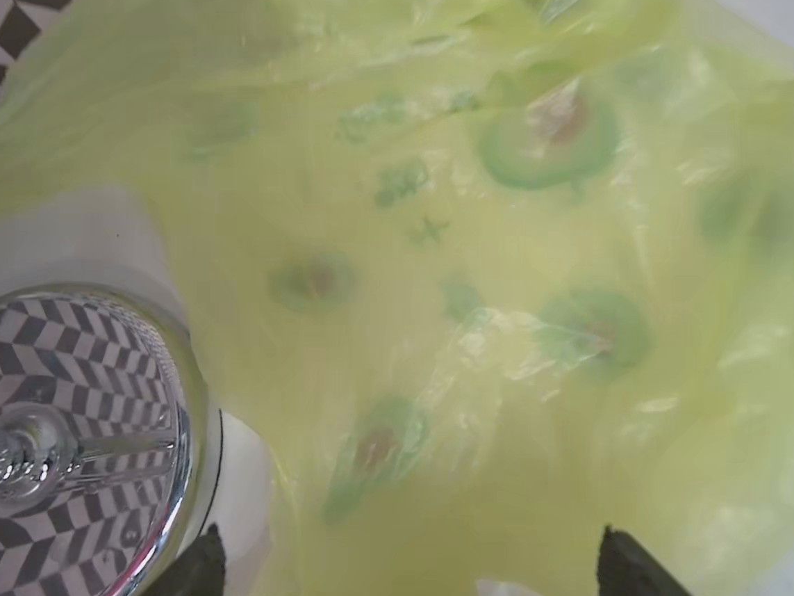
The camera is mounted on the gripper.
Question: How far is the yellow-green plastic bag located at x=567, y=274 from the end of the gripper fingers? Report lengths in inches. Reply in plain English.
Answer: The gap is 6.4 inches.

